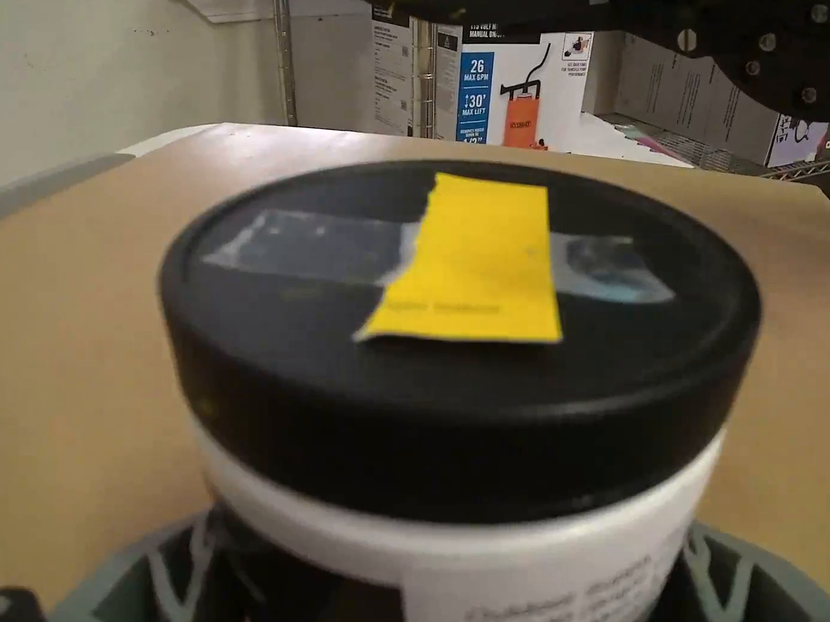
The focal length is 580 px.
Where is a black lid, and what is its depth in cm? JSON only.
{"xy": [393, 427], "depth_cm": 5.2}
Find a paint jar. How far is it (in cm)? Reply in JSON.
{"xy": [457, 523], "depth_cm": 5.7}
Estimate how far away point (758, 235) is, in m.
0.30
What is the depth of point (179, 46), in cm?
83.1
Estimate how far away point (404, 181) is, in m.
0.10
